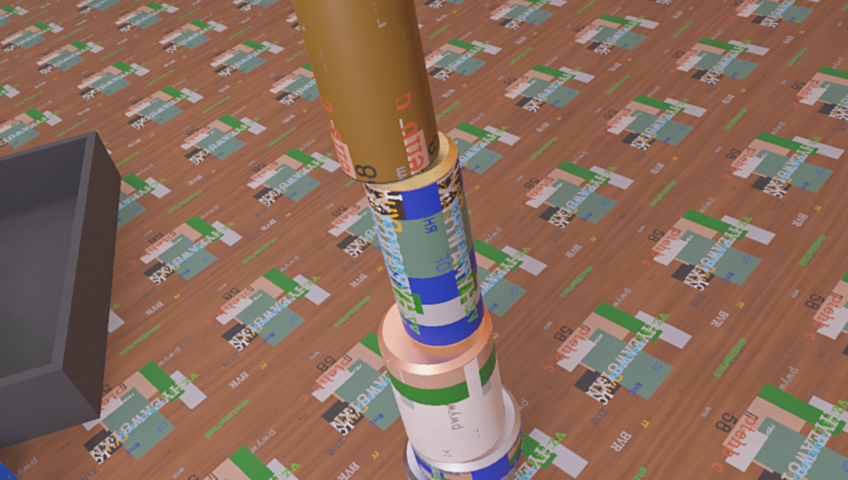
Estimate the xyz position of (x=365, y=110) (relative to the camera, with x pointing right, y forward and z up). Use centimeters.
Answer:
(-2.7, 35.1, 5.9)

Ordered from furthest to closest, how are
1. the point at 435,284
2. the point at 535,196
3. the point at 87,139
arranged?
the point at 87,139, the point at 535,196, the point at 435,284

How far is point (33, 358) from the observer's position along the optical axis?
2.571 ft

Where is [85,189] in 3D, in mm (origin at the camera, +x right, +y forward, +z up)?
(-383, 866, 57)

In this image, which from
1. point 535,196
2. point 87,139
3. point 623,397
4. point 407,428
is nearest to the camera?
point 407,428

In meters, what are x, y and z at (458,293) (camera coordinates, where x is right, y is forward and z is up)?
(0.020, 0.445, -0.031)

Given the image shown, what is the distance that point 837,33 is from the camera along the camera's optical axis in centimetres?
98.0

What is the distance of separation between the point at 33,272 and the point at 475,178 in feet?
1.719

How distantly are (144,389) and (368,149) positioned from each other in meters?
0.476

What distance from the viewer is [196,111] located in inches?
43.52

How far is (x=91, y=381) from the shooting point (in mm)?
720

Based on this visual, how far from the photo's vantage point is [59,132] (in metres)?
1.127

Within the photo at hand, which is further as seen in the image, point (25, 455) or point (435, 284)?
point (25, 455)

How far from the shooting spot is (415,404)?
49.6 centimetres

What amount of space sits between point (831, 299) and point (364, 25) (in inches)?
21.32

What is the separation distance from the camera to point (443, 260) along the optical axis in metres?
0.423

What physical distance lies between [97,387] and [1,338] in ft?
0.544

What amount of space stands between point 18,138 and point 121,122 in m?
0.161

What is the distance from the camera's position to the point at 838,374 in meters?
0.620

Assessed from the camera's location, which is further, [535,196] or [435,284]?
[535,196]

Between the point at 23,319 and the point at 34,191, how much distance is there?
0.222 meters

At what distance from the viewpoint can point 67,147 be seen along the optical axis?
3.134ft
